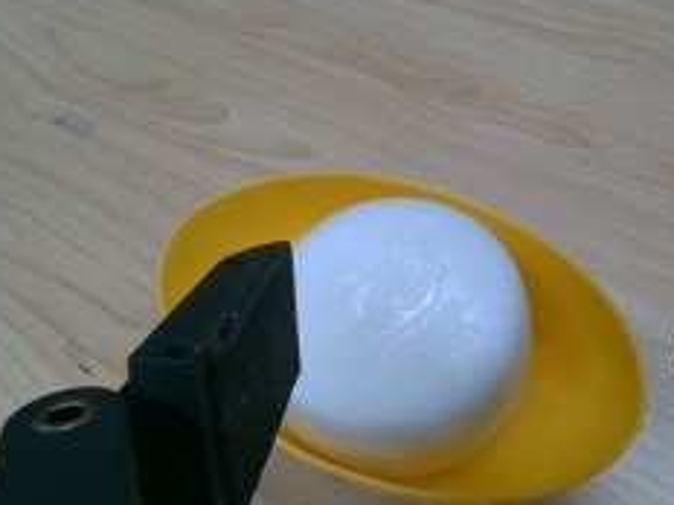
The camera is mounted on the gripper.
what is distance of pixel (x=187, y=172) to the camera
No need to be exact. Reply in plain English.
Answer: Pixel (x=187, y=172) is at a depth of 27 centimeters.
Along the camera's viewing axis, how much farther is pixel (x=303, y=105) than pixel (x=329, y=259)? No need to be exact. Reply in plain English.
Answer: The distance from the camera to pixel (x=303, y=105) exceeds that to pixel (x=329, y=259) by 13 centimeters.
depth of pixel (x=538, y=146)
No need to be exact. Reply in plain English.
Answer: The z-distance from the camera to pixel (x=538, y=146) is 24 centimeters.
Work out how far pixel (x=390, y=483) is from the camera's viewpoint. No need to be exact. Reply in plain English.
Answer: The range from the camera to pixel (x=390, y=483) is 13 centimeters.
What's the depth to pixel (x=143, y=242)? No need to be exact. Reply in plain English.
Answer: Measured from the camera, pixel (x=143, y=242) is 26 centimeters away.
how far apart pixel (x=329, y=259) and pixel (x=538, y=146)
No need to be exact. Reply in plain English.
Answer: A straight line from pixel (x=329, y=259) to pixel (x=538, y=146) would be 13 centimeters long.
